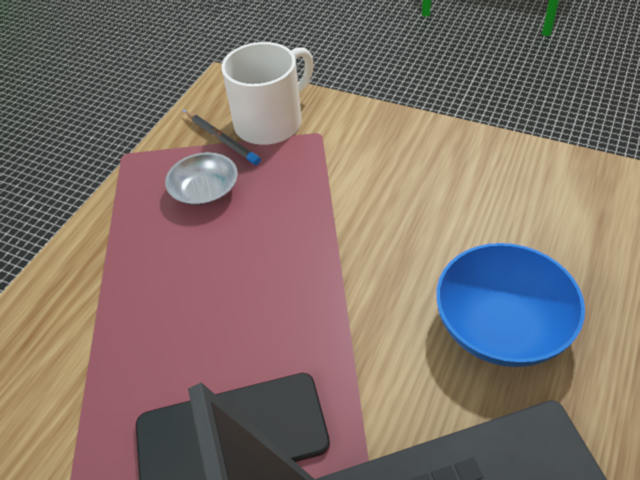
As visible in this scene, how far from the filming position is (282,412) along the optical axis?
0.535 meters

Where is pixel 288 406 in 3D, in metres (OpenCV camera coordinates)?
(-0.026, 0.137, 0.538)

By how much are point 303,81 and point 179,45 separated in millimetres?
1425

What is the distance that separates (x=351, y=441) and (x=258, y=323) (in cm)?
14.1

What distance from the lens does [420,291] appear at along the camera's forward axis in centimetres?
61.8

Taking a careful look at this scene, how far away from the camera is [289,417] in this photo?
1.744 ft

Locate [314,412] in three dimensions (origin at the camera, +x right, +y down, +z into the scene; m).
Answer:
(-0.004, 0.140, 0.533)

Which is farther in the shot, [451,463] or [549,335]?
[549,335]

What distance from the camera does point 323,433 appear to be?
52.1 cm

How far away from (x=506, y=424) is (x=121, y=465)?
30.7 centimetres

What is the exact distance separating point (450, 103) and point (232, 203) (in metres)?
1.245

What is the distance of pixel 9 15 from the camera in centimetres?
226.8

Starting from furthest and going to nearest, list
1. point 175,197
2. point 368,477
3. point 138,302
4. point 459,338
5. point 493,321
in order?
point 175,197
point 138,302
point 493,321
point 459,338
point 368,477

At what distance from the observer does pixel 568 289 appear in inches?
22.51

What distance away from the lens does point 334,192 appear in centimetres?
70.9

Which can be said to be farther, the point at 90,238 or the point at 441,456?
the point at 90,238

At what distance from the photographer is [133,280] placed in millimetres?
644
